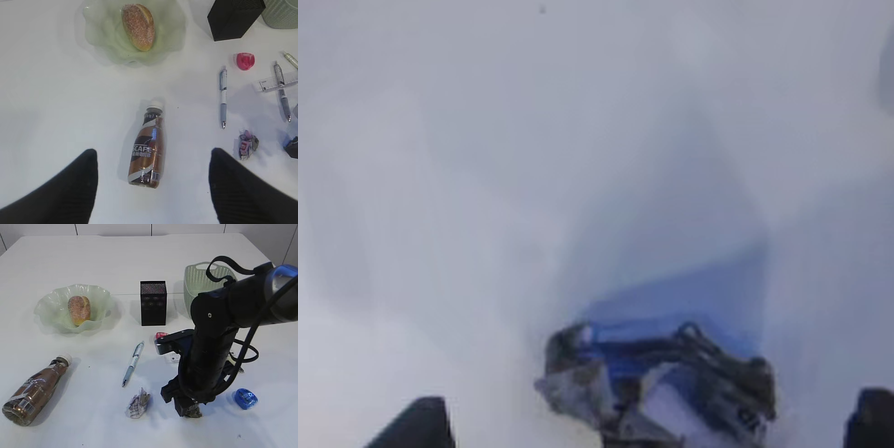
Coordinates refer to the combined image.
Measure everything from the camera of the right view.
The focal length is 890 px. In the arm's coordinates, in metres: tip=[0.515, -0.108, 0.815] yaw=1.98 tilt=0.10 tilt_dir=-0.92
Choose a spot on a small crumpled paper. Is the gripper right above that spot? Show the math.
Small crumpled paper: pixel (670, 419)
Spot straight below the gripper: (643, 408)
Error right in the picture ≈ 0.003 m
Error up in the picture ≈ 0.000 m
Picture right, in the arm's axes = (cos(yaw), sin(yaw)) = (cos(1.98), sin(1.98)) = (-0.398, 0.917)
Picture up, in the arm's axes = (-sin(yaw), cos(yaw)) = (-0.917, -0.398)
Move = error right × picture right + error up × picture up = 0.003 × (-0.398, 0.917) + 0.000 × (-0.917, -0.398) = (-0.001, 0.003) m
Goal = tip + move = (0.515, -0.108) + (-0.001, 0.003) = (0.514, -0.105) m
Distance to move = √((-0.001)² + 0.003²) = 0.003 m
Lined up (within 0.02 m)? 0.003 < 0.02, so yes
